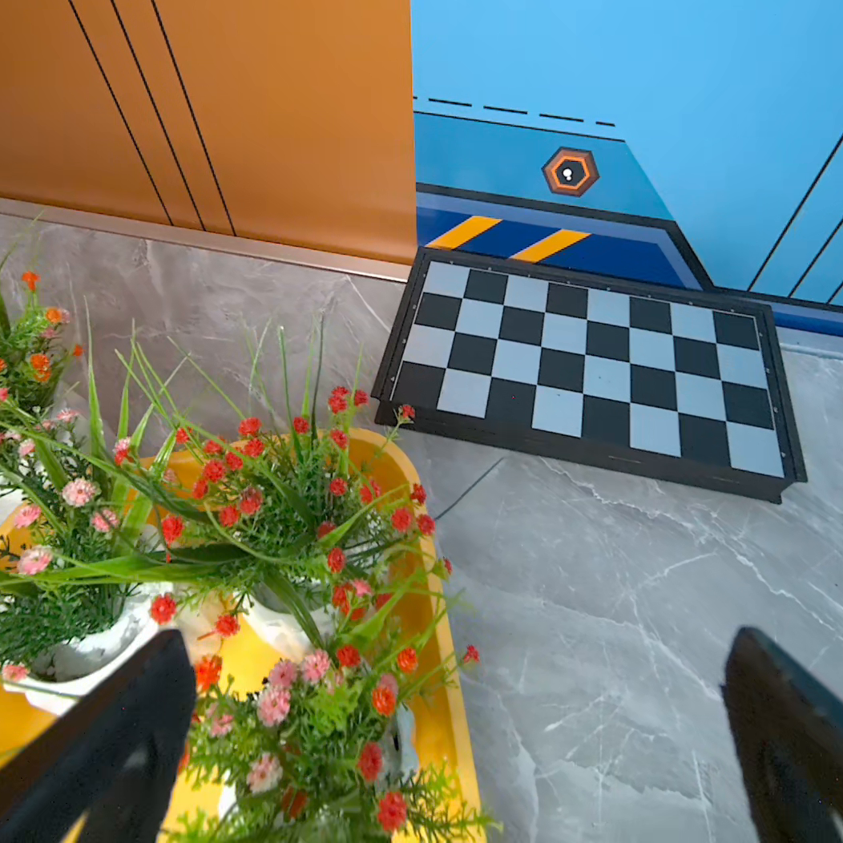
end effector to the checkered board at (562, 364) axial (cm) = 31.7
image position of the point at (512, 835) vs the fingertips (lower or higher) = lower
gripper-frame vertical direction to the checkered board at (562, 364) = down
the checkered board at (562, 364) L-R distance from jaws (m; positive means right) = 0.080
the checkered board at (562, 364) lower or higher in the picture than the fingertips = higher
